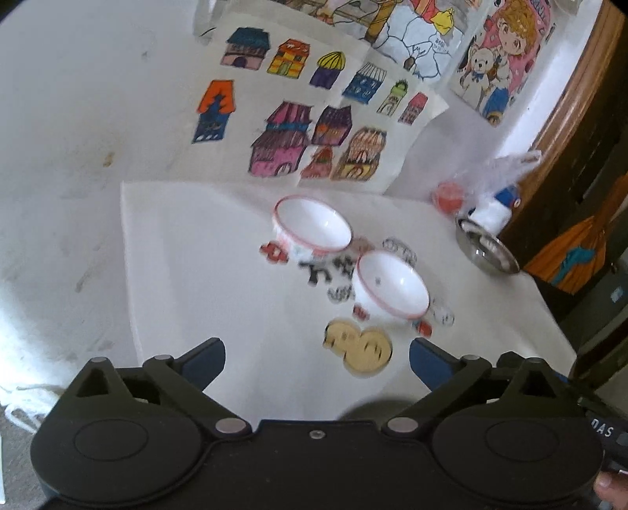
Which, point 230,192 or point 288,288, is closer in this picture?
point 288,288

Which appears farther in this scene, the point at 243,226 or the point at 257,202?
the point at 257,202

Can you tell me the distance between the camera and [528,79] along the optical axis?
0.440m

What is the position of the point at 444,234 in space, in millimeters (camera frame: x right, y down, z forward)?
(250, -71, 533)

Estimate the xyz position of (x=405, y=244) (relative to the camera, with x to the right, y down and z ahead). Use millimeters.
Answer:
(136, -39, 437)

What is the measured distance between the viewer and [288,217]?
31.3 cm

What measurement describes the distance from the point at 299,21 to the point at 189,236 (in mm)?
262

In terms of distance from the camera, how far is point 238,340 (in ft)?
0.715

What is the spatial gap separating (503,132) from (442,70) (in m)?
0.334

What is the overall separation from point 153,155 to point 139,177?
0.104 feet

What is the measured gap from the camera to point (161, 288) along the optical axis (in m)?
0.219

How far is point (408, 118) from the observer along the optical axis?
1.379ft

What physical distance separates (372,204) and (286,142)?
192mm

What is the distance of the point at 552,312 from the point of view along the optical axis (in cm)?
115.1

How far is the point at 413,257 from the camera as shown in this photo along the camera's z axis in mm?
417

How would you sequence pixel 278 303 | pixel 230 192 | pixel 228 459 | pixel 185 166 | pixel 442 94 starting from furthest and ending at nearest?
pixel 442 94
pixel 230 192
pixel 185 166
pixel 278 303
pixel 228 459

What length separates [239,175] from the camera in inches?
14.33

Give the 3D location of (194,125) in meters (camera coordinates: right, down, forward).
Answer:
(-0.138, -0.164, 0.281)

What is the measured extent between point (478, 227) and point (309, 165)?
15.97 inches

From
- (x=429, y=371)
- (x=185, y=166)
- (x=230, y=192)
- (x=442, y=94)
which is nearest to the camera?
(x=429, y=371)

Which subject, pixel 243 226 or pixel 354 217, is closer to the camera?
pixel 243 226

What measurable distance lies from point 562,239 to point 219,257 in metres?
1.117

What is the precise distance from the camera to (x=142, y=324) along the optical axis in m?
0.191
